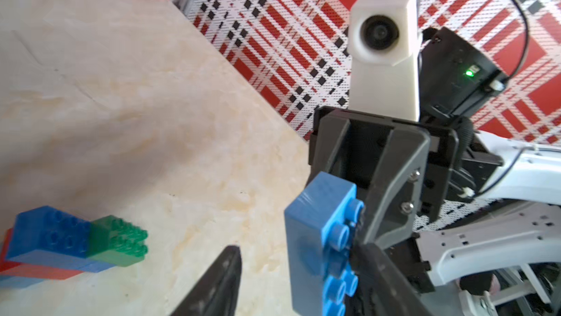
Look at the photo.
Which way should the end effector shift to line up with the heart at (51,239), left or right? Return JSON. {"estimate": "left"}
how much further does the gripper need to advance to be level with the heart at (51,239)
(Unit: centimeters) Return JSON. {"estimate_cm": 6.1}
